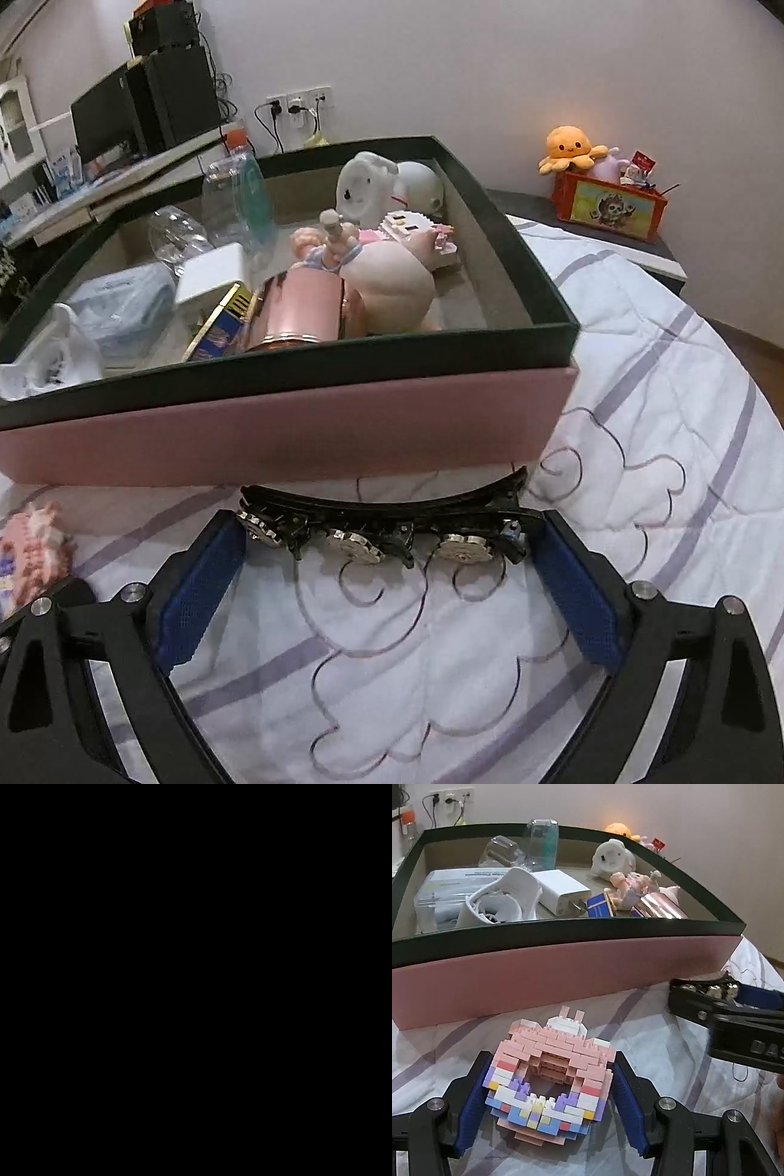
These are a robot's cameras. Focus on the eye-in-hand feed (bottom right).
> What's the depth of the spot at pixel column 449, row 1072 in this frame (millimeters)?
98
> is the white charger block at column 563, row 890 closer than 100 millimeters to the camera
no
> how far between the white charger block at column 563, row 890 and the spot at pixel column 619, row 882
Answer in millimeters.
60
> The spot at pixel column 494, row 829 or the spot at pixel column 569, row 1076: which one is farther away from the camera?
spot at pixel column 494, row 829
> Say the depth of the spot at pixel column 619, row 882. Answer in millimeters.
223
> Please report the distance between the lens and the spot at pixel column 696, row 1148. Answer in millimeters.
65
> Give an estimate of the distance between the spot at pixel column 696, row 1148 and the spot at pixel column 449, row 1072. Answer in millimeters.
114
